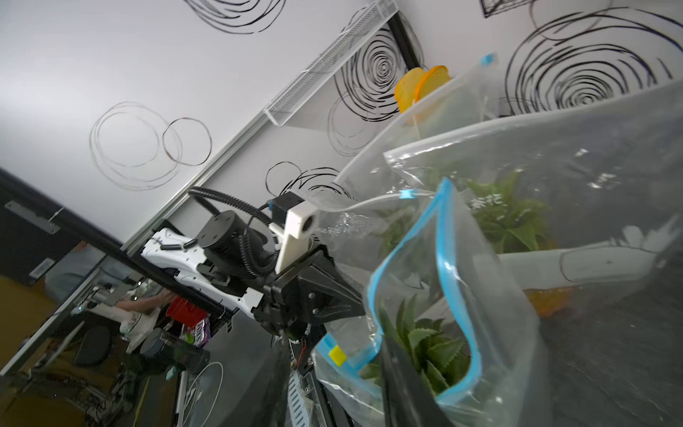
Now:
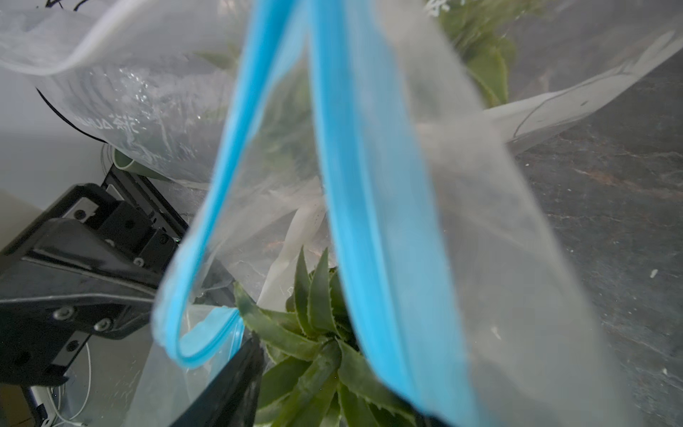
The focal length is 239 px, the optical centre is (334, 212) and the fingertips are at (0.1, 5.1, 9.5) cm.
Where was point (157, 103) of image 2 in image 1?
[352, 225]
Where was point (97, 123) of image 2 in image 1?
[321, 230]
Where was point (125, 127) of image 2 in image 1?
[332, 233]
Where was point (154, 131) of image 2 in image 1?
[345, 236]
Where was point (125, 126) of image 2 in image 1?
[332, 232]
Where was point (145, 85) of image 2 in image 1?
[350, 218]
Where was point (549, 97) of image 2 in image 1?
[566, 251]
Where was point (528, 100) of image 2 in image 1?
[548, 251]
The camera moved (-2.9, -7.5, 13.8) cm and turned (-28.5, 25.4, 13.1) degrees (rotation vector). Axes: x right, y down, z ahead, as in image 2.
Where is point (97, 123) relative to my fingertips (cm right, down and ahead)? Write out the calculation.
Match in image 1: (321, 230)
Lens distortion: small
Corrected for the turn = (321, 230) rotated by (28.5, -25.4, -13.1) degrees = (185, 115)
Shift in x = 185 - 97 = 88 px
Pixels from centre = 185 - 334 = -149 px
Depth = (focal length × move right - pixels from centre × move ahead) / shift = (239 × (-2.9) - (-149) × 13.8) / 88 = (-693.1 - (-2056.2)) / 88 = 1363.1 / 88 = 15.5 cm
Right of the camera ≈ -15.5 cm
Down from the camera ≈ -5.4 cm
Offset = (right, down, depth) - fingertips = (-15.5, -5.4, 15.5) - (0.1, 5.1, 9.5) = (-15.6, -10.5, 6.0) cm
Between the fingers? no
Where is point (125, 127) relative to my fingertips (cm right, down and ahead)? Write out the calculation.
Match in image 1: (332, 233)
Lens distortion: small
Corrected for the turn = (332, 233) rotated by (28.5, -25.4, -13.1) degrees = (201, 117)
Shift in x = 201 - 125 = 76 px
Pixels from centre = 201 - 334 = -133 px
Depth = (focal length × move right - pixels from centre × move ahead) / shift = (239 × (-2.9) - (-133) × 13.8) / 76 = (-693.1 - (-1835.4)) / 76 = 1142.3 / 76 = 15.0 cm
Right of the camera ≈ -13.2 cm
Down from the camera ≈ -5.0 cm
Offset = (right, down, depth) - fingertips = (-13.2, -5.0, 15.0) - (0.1, 5.1, 9.5) = (-13.3, -10.1, 5.5) cm
Between the fingers? no
